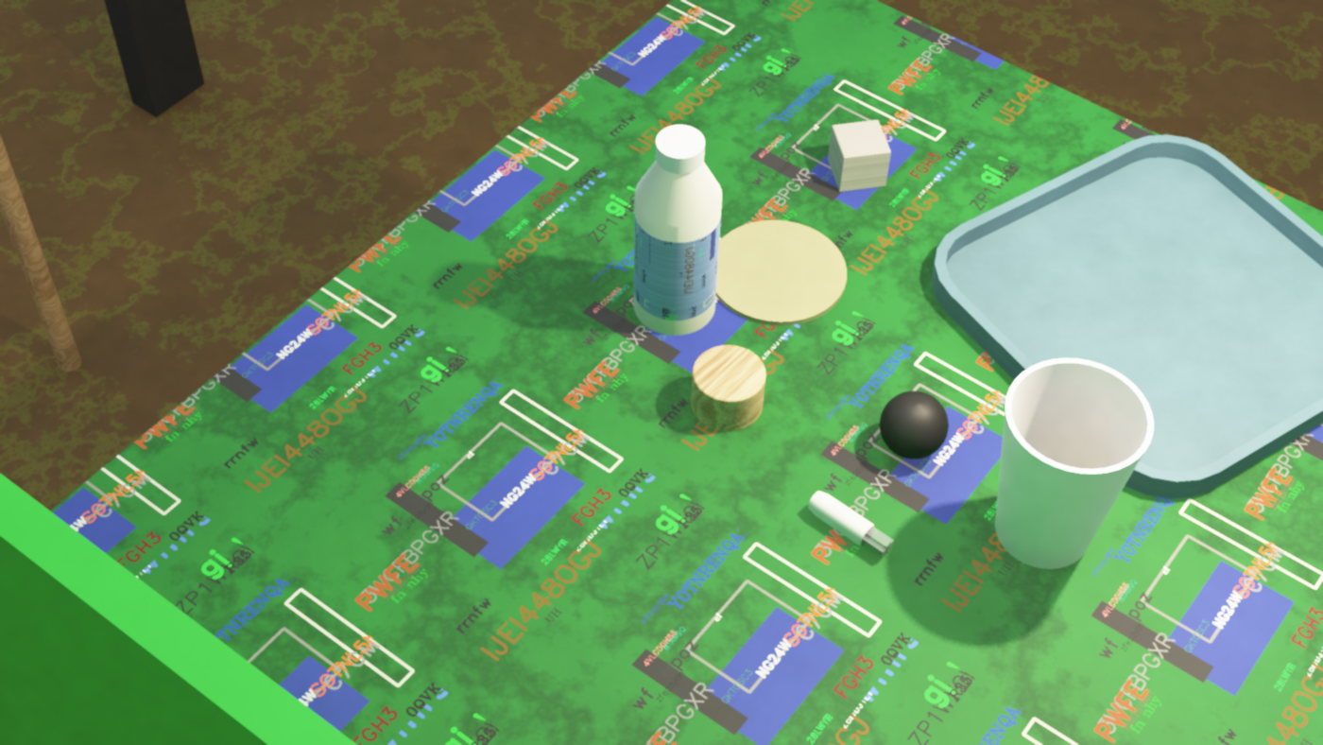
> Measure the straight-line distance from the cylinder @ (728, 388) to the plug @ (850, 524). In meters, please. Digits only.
0.117
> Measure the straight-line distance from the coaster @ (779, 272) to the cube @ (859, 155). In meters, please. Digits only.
0.108
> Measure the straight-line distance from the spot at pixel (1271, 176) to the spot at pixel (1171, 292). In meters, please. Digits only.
1.420
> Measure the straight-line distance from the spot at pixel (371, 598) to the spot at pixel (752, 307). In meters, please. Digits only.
0.327
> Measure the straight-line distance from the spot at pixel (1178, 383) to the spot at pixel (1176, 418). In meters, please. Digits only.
0.030
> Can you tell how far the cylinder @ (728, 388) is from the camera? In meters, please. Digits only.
1.119
